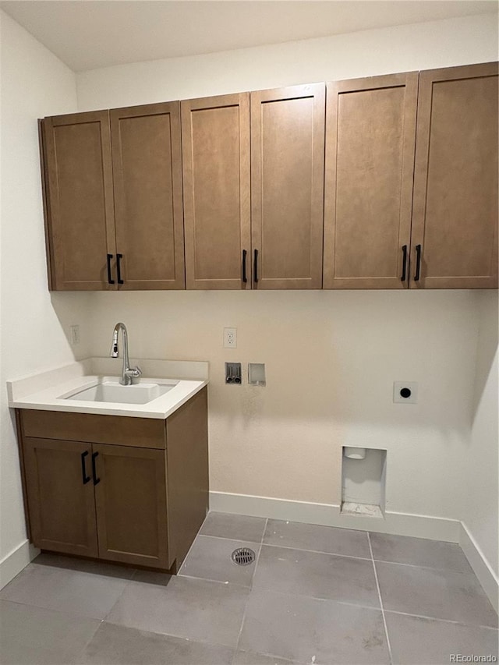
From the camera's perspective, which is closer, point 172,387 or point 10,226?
point 10,226

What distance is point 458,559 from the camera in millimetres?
1826

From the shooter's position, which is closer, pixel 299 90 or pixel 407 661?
pixel 407 661

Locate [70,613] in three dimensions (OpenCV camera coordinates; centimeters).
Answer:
(-78, 123, 152)

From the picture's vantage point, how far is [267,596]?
5.26 ft

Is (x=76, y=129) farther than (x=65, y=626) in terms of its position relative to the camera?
Yes

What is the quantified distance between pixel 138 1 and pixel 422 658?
3001 mm

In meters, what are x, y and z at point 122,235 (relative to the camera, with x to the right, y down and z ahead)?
(-0.67, -0.51, 1.83)

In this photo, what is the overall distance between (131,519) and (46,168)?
1.85 meters

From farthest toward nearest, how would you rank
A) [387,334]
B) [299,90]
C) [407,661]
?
[387,334] > [299,90] > [407,661]

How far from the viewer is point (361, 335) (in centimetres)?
196

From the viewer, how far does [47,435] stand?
172cm

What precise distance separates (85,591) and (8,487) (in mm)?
618

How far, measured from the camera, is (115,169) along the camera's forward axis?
179 cm

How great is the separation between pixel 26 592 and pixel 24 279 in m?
1.50

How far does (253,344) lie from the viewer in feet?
6.86

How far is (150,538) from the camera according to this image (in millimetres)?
1665

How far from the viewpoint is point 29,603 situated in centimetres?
157

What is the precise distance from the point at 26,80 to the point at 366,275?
1951 mm

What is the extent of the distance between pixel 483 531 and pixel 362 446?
2.16ft

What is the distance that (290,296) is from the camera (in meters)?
2.02

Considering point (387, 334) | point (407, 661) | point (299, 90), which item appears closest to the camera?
point (407, 661)

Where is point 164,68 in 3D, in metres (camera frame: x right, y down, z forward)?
(-0.48, -1.50, 1.98)
